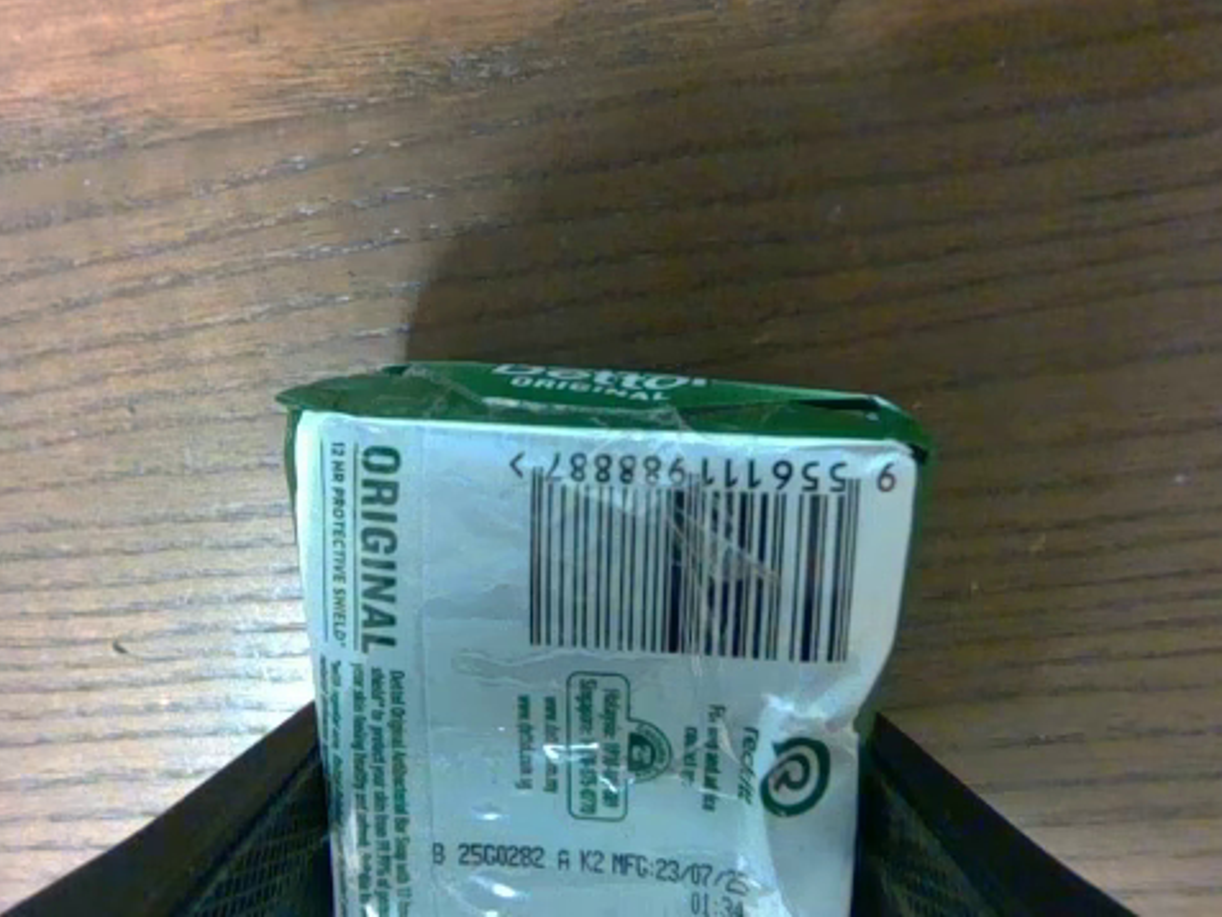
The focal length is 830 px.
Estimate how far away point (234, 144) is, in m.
0.096
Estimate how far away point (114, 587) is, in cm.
11.0
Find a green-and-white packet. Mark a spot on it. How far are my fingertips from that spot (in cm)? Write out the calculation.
Where the fingertips would meet: pixel (585, 757), depth ≈ 9.5 cm
Green-and-white packet: pixel (608, 598), depth ≈ 6.6 cm
Ahead = object depth - fingertip depth = 6.6 - 9.5 = -2.9 cm
Right of the fingertips ≈ 0.2 cm
Down from the fingertips ≈ -2.3 cm
Straight-line distance = sqrt(ahead^2 + right^2 + down^2) = sqrt((-2.9)^2 + 0.2^2 + (-2.3)^2) = 3.7 cm
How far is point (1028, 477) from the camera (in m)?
0.092
